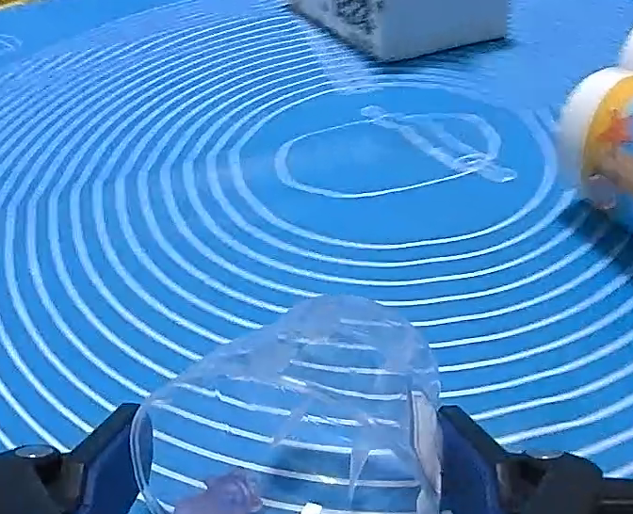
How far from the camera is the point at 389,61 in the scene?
0.36 metres

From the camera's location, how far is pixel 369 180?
0.28 m

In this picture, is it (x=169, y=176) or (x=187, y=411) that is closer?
(x=187, y=411)

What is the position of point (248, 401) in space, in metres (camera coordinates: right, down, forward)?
(-0.017, 0.035, 0.170)

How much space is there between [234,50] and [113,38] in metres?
0.10

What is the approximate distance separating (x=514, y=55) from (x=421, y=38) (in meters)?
0.06

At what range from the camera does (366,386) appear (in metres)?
0.17

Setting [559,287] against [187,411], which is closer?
[187,411]

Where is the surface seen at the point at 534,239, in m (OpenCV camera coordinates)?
(0.077, -0.006, 0.240)

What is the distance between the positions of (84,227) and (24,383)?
0.08 m

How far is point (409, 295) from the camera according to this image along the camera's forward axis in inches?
8.80

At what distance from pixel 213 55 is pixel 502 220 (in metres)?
0.22

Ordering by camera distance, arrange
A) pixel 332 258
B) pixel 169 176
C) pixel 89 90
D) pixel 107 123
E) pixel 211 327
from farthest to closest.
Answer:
pixel 89 90 → pixel 107 123 → pixel 169 176 → pixel 332 258 → pixel 211 327

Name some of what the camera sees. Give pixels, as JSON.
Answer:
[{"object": "clear cup", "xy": [294, 457]}]

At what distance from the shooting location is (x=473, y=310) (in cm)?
21.5

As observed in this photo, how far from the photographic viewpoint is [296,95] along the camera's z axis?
342 mm

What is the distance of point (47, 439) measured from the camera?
0.604ft

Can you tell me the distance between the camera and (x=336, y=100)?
0.34m
